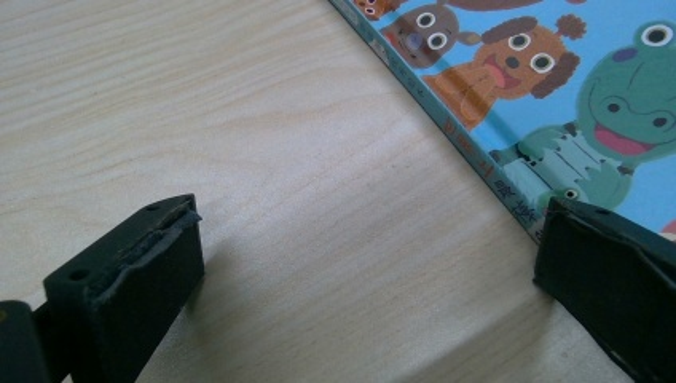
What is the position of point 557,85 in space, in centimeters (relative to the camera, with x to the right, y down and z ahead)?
(6.2, -3.0, 9.7)

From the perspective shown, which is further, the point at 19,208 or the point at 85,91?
the point at 85,91

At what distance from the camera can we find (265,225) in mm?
105

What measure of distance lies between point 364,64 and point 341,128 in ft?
0.102

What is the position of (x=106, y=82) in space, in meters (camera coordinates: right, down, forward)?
(-0.088, -0.041, 0.130)

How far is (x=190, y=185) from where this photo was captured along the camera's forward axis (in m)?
0.111

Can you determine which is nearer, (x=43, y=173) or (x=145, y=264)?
(x=145, y=264)

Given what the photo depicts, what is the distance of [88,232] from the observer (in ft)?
0.342

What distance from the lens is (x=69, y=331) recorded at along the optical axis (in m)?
0.052

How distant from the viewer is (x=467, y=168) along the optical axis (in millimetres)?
113

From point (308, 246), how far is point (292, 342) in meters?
0.026

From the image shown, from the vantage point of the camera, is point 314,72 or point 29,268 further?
point 314,72

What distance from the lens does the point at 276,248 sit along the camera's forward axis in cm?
10.2

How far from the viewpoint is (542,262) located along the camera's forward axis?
3.29 inches

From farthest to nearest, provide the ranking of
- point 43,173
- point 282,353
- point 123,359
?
1. point 43,173
2. point 282,353
3. point 123,359

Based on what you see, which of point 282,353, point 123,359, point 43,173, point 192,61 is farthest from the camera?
point 192,61

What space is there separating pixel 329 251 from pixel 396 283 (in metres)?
0.021

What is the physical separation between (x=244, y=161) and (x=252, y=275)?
38 millimetres

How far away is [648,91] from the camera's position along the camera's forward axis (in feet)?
0.303

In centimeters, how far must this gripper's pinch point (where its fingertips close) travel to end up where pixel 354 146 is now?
2.3

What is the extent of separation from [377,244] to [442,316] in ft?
0.086

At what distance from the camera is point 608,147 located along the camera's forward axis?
0.298 feet

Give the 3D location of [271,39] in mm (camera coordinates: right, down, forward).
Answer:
(-27, -62, 139)

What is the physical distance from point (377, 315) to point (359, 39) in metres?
0.105

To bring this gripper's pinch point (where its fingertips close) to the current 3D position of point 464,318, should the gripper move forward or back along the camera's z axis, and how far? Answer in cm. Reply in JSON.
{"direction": "back", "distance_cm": 2.0}

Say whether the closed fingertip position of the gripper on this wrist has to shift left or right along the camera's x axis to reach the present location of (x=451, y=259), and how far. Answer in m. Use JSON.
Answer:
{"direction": "right", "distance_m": 0.023}

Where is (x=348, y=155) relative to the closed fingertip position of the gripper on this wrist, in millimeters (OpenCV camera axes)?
(-6, -19, 2)
